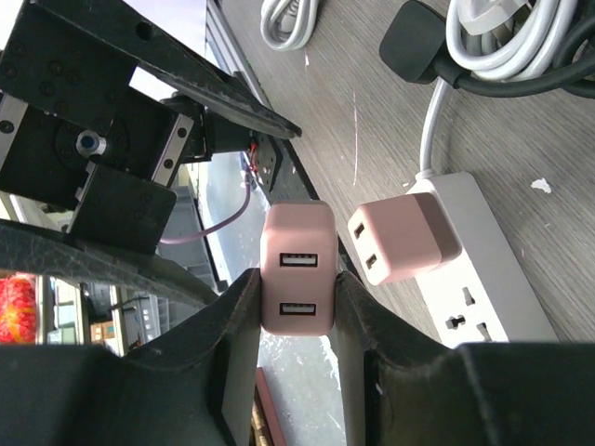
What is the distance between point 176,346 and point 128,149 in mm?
176

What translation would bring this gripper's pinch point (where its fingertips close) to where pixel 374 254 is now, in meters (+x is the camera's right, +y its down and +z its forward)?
(0.039, -0.004, 0.055)

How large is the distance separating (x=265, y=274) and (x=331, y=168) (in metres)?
0.28

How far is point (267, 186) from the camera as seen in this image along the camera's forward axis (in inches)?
21.72

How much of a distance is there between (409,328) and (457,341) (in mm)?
155

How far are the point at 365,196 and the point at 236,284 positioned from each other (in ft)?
0.78

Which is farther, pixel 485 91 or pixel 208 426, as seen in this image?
pixel 485 91

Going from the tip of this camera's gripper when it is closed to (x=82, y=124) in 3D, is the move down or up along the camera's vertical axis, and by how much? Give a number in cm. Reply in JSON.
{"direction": "up", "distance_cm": 6.7}

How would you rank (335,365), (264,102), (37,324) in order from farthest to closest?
(37,324) → (264,102) → (335,365)

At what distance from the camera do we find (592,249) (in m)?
0.18

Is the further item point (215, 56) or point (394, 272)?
point (215, 56)

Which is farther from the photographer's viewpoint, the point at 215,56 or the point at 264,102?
the point at 215,56

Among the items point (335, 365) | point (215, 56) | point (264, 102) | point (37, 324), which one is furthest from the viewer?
point (37, 324)

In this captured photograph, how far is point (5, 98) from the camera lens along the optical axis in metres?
0.18

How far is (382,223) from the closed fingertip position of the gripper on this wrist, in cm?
7.1

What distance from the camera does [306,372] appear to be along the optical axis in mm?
539

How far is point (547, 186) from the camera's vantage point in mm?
191

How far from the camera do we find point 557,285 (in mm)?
194

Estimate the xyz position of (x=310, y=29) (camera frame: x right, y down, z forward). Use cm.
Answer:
(1.3, -18.0, 37.5)

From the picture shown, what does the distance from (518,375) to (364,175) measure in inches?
12.43

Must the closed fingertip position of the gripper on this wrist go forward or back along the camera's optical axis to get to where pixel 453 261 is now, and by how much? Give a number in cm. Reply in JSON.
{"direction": "forward", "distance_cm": 6.7}

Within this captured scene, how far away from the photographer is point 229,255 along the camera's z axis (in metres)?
0.89

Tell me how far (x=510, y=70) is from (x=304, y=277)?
0.445 ft

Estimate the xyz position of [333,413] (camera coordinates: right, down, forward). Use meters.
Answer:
(0.043, 0.227, 0.474)

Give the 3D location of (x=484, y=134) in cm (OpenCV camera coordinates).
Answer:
(10.4, -4.9, 22.0)

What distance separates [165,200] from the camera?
9.12 inches

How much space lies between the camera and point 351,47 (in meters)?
0.33
